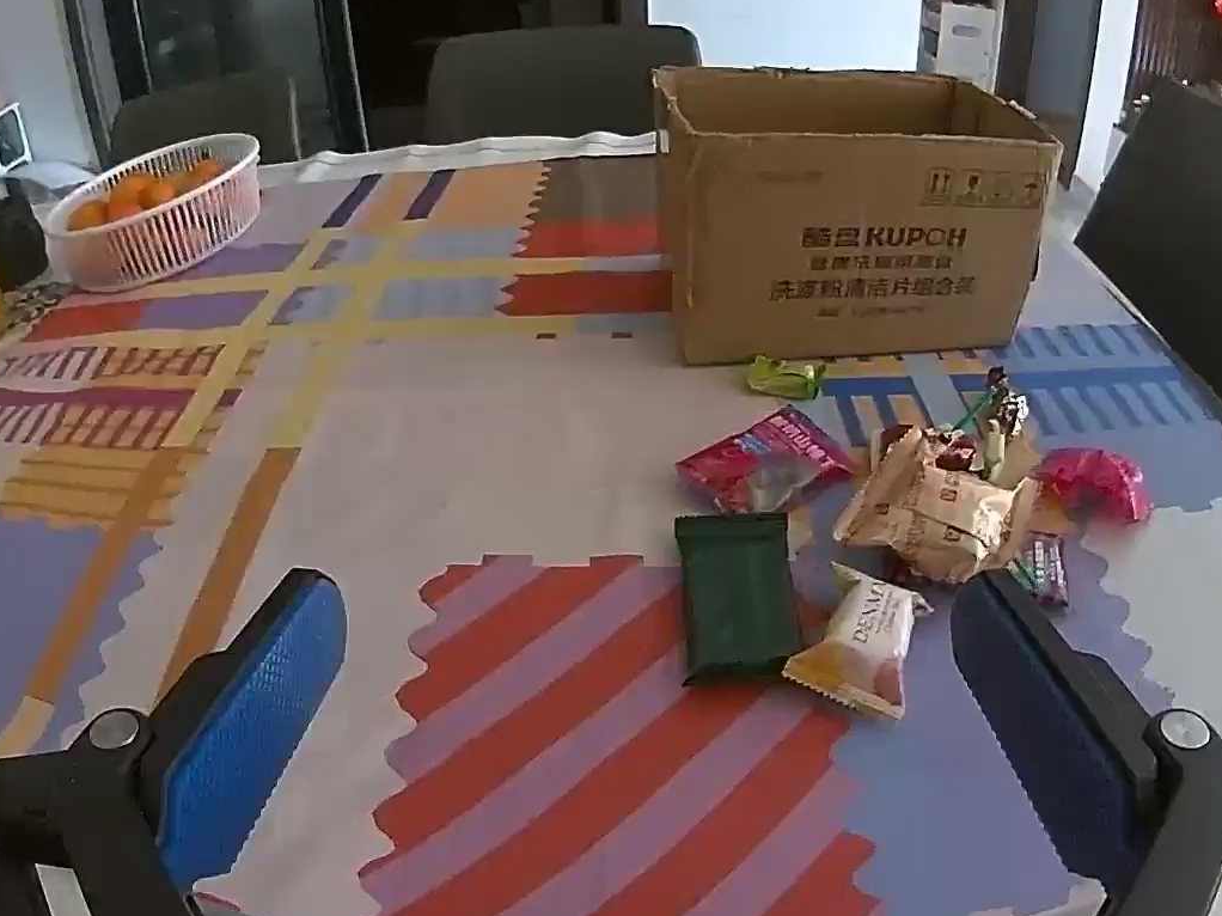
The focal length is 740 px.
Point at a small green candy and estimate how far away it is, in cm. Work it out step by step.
Location: (782, 372)
Edges: (744, 375), (821, 383)
Size in pixels = sqrt((821 - 744)**2 + (383 - 375)**2) = 77 px
Real size ~ 4.6 cm
Depth = focal length * real size / size in pixels = 740 * 4.6 / 77 = 44.2 cm
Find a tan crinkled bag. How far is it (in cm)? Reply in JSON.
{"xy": [938, 510], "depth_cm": 29.4}
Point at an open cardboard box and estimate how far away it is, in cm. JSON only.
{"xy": [848, 223], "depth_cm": 39.5}
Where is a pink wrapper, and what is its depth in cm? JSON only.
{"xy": [1093, 484], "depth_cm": 32.7}
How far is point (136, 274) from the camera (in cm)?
57.4
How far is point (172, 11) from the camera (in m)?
1.496
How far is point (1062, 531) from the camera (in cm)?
32.9
